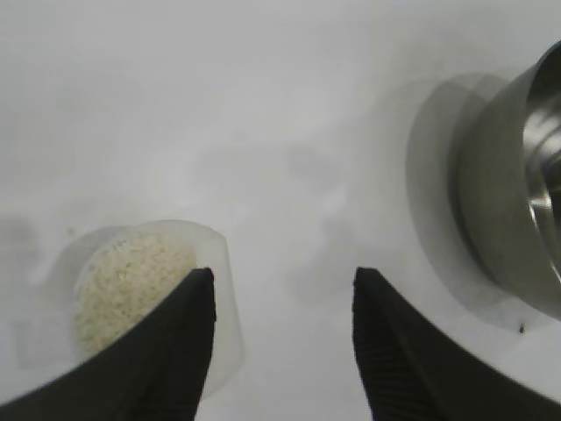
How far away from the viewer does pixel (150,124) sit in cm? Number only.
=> 25.9
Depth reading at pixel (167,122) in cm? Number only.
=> 26.4
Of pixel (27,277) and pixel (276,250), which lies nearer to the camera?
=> pixel (27,277)
